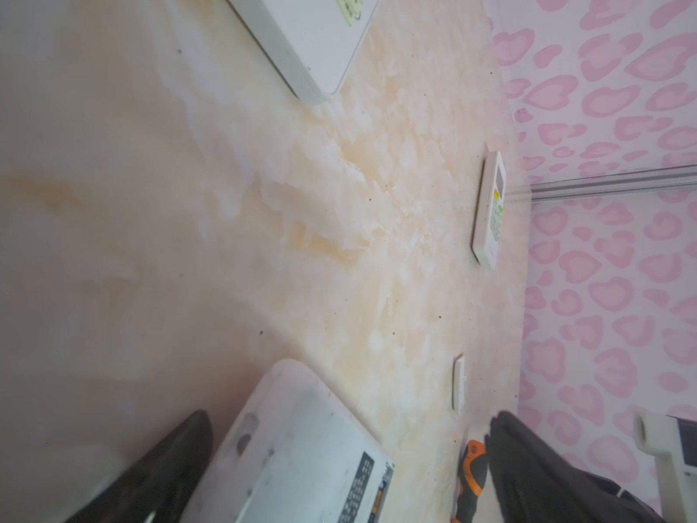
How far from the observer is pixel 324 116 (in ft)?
0.461

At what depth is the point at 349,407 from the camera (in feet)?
0.524

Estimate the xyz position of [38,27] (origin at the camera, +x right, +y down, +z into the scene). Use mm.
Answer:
(-71, -50, 67)

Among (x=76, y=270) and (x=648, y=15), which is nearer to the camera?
(x=76, y=270)

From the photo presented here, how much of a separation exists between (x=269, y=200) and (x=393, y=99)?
123 mm

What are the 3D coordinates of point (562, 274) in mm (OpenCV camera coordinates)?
(500, 29, 683)

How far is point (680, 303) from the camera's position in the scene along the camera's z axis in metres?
0.562

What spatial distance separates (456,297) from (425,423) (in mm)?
114

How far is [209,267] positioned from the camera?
3.87 inches

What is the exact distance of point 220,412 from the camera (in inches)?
4.03

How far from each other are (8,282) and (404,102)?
0.208 metres

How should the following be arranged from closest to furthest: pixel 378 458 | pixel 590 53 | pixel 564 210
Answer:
pixel 378 458 → pixel 590 53 → pixel 564 210

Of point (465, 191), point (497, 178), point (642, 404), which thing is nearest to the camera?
point (465, 191)

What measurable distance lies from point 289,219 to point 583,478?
0.380 ft

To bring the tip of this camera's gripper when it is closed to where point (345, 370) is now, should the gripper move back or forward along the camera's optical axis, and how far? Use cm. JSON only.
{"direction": "forward", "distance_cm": 6.2}

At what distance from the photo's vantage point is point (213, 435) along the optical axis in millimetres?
101

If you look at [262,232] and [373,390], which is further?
[373,390]

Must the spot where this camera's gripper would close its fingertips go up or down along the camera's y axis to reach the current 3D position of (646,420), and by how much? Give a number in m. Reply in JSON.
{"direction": "down", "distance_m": 0.074}

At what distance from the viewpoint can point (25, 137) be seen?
0.215ft

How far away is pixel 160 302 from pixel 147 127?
4.7 centimetres

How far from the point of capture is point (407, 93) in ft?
0.675

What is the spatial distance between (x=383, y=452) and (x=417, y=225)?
0.464 ft

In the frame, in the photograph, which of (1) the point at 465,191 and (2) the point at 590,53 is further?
(2) the point at 590,53

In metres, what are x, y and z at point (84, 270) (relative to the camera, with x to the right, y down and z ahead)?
(-0.067, 0.002, 0.074)

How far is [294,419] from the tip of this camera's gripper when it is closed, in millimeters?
20

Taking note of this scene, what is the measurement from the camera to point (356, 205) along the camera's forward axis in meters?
0.161

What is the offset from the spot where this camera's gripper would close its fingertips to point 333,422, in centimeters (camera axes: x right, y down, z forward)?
(-0.5, 1.0, 2.5)
